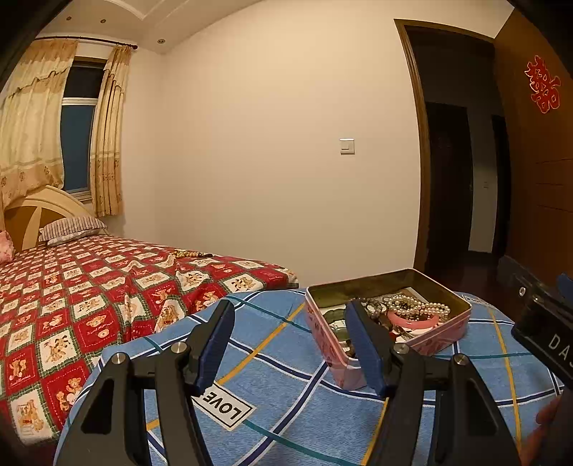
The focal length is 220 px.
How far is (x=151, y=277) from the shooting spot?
0.441 metres

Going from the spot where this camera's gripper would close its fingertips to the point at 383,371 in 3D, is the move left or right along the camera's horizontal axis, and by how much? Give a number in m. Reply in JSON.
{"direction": "right", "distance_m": 0.033}

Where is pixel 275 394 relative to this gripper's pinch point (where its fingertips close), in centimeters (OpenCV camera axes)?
(-1.3, 10.8, 5.0)

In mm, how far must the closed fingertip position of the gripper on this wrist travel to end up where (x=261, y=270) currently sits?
438

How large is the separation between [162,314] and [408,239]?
4.187 feet

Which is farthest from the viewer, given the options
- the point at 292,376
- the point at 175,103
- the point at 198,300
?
the point at 175,103

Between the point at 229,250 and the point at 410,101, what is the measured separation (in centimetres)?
167.0

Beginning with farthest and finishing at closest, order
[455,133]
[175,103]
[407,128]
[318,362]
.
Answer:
[455,133]
[175,103]
[407,128]
[318,362]

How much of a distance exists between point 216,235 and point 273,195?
2.045 feet

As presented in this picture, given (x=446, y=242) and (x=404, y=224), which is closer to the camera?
(x=404, y=224)

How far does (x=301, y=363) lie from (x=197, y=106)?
2.051 m

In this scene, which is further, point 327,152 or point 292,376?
point 327,152

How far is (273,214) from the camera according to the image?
1488 millimetres

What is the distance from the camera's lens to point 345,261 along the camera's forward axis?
1369 millimetres

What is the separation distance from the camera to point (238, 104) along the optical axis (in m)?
1.381

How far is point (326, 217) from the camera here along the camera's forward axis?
4.420 ft

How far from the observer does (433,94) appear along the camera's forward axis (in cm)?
189.4

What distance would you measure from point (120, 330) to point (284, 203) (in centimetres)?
128.2

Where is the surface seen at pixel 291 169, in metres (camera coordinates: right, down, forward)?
(0.015, -0.503, 1.360)

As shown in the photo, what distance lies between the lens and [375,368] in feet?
0.225

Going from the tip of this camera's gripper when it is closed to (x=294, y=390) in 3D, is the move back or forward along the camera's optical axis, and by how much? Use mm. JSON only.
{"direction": "forward", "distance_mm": 55}

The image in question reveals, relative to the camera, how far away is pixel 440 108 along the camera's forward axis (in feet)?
6.308

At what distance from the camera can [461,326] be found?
201 millimetres

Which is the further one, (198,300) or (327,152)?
(327,152)

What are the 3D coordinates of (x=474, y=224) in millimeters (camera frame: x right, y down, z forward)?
(2446, -298, 2136)

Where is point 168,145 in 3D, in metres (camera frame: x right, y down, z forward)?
(-1.182, -0.995, 1.756)

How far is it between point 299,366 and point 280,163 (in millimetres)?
1346
